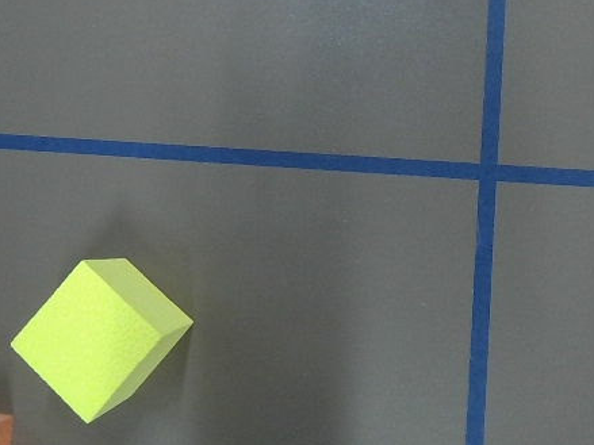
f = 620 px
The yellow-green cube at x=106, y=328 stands 6.3 centimeters high.
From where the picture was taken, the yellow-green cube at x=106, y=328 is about 32.8 centimeters away.
